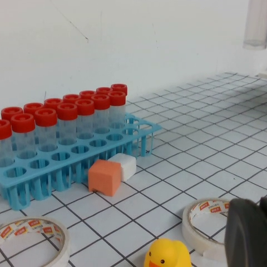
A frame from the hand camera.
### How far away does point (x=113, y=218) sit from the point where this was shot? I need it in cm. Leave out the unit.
43.5

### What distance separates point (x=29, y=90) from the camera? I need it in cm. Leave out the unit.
68.0

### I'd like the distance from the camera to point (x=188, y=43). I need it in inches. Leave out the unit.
38.4

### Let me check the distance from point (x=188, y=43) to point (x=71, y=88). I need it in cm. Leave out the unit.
40.3

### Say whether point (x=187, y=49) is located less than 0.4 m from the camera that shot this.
No.

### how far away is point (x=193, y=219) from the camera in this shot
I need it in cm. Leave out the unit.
43.2

